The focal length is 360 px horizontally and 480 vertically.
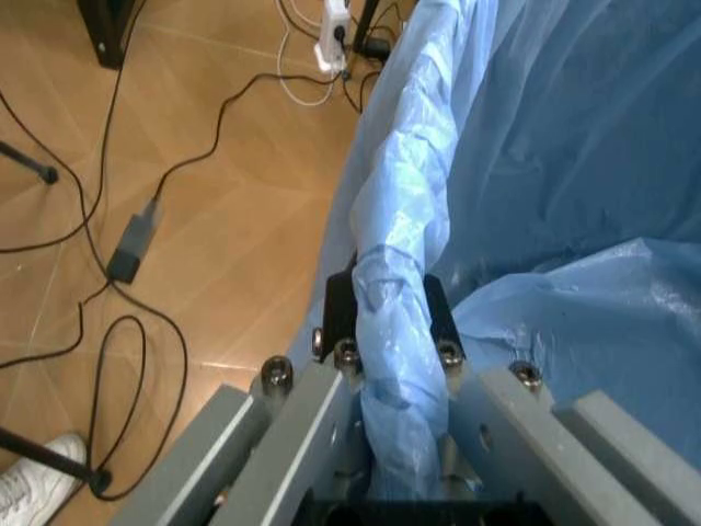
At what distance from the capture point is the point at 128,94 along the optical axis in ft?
3.348

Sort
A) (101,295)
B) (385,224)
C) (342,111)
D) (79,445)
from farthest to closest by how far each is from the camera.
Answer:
(342,111)
(101,295)
(79,445)
(385,224)

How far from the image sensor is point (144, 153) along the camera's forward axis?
3.183ft

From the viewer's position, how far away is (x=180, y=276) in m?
0.883

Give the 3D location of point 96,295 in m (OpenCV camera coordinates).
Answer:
(-0.595, 0.058, 0.826)

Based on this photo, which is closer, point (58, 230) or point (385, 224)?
point (385, 224)

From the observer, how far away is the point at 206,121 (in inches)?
41.25

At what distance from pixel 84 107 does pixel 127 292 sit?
1.466 feet

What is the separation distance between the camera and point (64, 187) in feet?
2.926

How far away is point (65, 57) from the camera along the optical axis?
3.333ft

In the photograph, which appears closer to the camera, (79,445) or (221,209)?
(79,445)

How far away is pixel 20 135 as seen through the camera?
910 millimetres

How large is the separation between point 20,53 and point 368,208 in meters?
1.351

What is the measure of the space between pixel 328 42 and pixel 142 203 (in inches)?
26.51

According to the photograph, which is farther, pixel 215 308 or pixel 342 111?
pixel 342 111

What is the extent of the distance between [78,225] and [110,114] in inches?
10.57

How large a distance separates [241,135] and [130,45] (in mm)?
409

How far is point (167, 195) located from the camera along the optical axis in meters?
0.945

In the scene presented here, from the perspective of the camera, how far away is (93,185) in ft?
2.986

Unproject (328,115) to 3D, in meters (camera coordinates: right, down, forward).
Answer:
(-0.070, -0.358, 1.155)

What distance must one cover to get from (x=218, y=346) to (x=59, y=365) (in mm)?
329

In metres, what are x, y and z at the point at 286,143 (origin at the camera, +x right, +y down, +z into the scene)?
(-0.193, -0.274, 1.085)

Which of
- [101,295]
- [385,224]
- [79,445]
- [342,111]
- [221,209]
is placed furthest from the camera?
[342,111]
